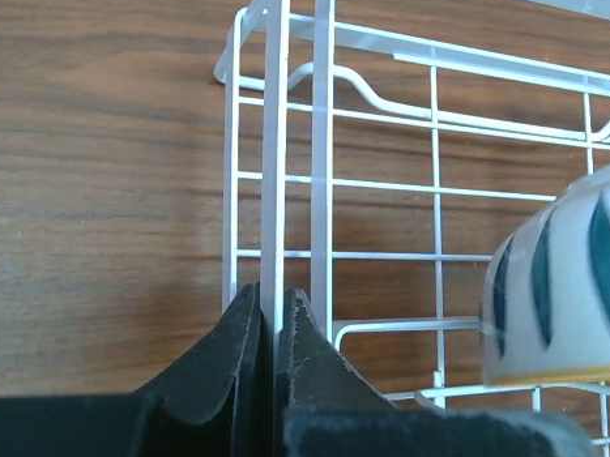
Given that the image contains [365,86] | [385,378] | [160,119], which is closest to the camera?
[385,378]

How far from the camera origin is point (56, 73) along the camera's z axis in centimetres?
19.8

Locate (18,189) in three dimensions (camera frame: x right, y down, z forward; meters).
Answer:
(-0.108, -0.015, 0.191)

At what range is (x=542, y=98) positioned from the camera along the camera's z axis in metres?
0.28

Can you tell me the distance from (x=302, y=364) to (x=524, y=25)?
0.27 m

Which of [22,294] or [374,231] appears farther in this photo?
[374,231]

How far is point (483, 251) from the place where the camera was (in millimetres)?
264

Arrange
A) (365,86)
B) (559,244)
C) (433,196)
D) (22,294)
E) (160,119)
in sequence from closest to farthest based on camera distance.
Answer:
1. (559,244)
2. (22,294)
3. (160,119)
4. (365,86)
5. (433,196)

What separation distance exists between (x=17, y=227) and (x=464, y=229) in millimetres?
203

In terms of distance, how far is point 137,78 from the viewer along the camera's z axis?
0.21m

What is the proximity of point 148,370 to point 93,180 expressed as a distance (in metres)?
0.13

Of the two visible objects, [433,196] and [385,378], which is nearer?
[385,378]

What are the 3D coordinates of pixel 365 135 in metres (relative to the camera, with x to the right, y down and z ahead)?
(0.029, -0.045, 0.245)

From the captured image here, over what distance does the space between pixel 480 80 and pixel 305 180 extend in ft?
0.39

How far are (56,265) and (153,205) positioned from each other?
0.04 metres

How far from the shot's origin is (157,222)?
0.21 metres

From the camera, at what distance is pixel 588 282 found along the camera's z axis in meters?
0.11

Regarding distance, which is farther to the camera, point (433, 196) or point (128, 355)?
point (433, 196)

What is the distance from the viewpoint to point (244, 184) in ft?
0.72

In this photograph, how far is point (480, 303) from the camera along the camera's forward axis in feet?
0.85

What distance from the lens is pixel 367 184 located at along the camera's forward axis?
24.0 cm

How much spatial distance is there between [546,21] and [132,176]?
24.9 centimetres

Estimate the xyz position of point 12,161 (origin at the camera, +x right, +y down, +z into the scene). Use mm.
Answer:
(-111, -26, 191)
